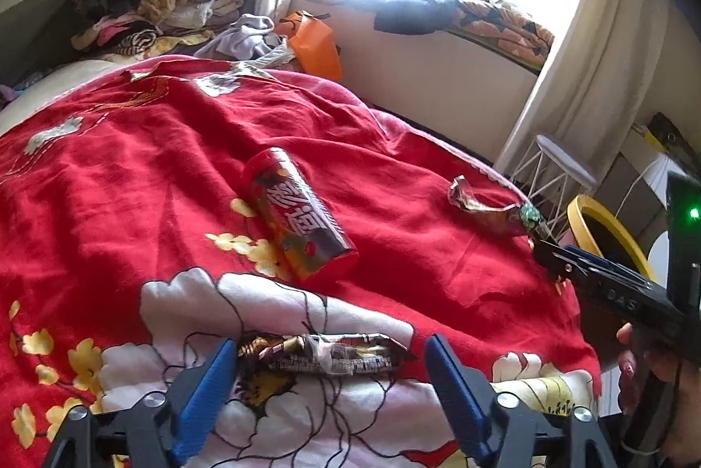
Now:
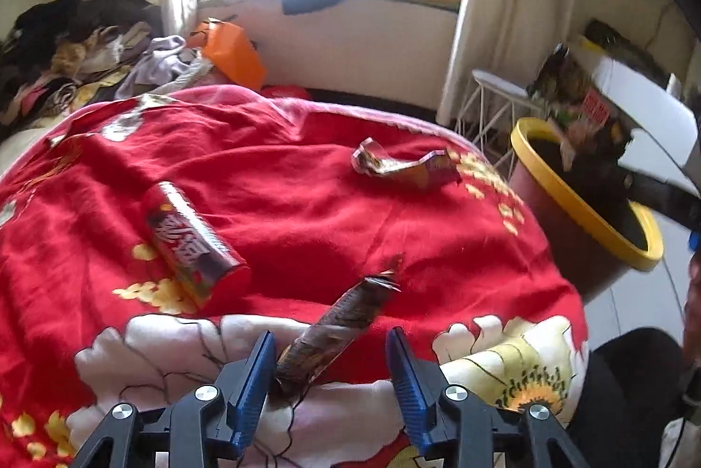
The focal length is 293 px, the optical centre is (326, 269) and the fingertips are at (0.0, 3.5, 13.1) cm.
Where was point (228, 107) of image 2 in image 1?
[331, 102]
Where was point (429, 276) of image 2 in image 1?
[495, 308]
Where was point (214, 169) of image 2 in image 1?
[320, 155]
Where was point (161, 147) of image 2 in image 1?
[265, 116]
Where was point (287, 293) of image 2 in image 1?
[381, 289]
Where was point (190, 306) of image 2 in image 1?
[286, 272]
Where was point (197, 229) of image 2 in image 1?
[314, 203]
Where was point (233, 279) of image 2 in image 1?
[344, 261]
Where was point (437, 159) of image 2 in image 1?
[516, 211]
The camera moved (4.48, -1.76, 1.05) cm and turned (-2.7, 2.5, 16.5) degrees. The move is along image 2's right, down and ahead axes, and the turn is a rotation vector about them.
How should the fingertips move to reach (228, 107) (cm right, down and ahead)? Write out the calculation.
Same point in image 1: (331, 102)
Lens distortion: too large to triangulate
Depth by eye ≈ 26.1 cm
Right of the camera ≈ -10.4 cm
Down from the camera ≈ -17.0 cm
From the fingertips = (right, down, depth) − fingertips = (-10.4, -17.0, 26.1) − (0.0, 3.5, 13.1) = (-10.4, -20.5, 13.0) cm
Between the fingers? no
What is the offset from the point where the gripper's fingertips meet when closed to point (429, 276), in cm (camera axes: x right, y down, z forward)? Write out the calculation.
Same point in image 1: (495, 308)
Lens distortion: too large to triangulate
Depth by eye ≈ 16.0 cm
Right of the camera ≈ 5.9 cm
Down from the camera ≈ 0.4 cm
From the fingertips = (right, down, depth) − fingertips = (5.9, 0.4, 16.0) − (0.0, 3.5, 13.1) = (5.9, -3.1, 2.9) cm
Between the fingers? no
